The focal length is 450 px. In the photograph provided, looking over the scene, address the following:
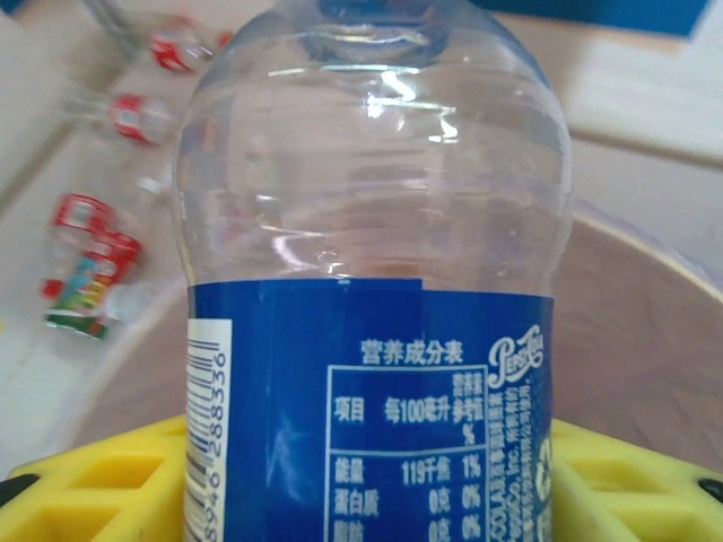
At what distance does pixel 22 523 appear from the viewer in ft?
0.18

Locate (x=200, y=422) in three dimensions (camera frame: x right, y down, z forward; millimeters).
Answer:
(-22, 21, 61)

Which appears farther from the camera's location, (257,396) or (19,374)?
(19,374)

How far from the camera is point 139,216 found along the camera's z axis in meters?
0.59

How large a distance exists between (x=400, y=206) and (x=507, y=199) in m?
0.02

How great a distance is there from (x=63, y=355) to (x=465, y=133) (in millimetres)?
585

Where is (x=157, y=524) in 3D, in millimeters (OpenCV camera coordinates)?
(-28, 35, 61)

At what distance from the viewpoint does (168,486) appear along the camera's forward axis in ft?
0.21

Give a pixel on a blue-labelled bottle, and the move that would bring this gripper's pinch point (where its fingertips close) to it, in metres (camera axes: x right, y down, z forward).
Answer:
(373, 339), offset (0.000, -0.025, -0.039)

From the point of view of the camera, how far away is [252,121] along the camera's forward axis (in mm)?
78

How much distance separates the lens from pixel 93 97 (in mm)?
721

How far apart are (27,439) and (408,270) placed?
0.58 m

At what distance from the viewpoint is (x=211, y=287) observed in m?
0.06

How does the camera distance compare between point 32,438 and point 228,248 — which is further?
point 32,438

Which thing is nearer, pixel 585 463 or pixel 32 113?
pixel 585 463

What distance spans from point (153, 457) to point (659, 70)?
0.55m

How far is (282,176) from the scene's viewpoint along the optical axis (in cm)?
7.4

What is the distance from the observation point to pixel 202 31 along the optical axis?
0.68 m
